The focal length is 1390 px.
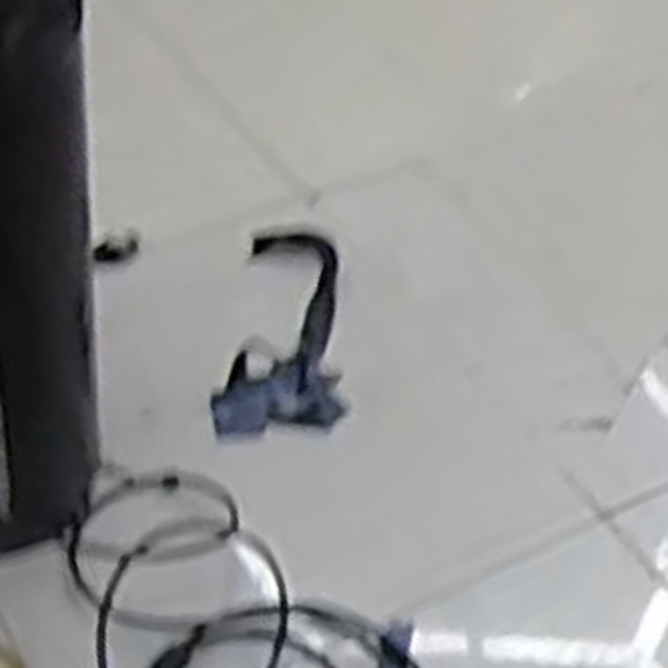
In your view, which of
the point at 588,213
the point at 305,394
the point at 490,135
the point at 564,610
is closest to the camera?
the point at 564,610

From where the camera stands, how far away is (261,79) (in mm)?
2117

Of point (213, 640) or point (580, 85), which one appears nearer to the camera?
point (213, 640)

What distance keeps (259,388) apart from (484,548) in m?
0.316

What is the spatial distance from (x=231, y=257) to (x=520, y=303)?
36.3 centimetres

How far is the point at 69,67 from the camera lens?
107.9cm

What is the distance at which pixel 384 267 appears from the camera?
1.701 meters

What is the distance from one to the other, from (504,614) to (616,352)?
0.434 meters

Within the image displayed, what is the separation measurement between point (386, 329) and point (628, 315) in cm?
30.3

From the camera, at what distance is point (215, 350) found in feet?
5.247

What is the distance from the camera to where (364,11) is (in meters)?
2.193

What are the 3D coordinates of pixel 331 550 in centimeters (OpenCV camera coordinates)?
(-0.2, 22.4, 143.6)

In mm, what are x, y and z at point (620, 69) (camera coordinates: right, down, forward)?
(442, -408, 2155)

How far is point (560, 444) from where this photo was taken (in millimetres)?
1536

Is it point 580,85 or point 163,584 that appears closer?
point 163,584

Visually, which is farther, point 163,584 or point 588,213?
point 588,213

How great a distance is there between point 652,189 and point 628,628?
2.490 ft

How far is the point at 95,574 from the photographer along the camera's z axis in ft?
4.156

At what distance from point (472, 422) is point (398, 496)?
0.133m

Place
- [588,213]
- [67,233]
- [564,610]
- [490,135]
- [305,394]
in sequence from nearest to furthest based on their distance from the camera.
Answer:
[67,233], [564,610], [305,394], [588,213], [490,135]

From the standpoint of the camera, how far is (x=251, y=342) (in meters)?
1.615

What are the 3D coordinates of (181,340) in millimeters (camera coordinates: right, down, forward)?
(-178, 7, 1620)

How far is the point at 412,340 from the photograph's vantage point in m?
1.648
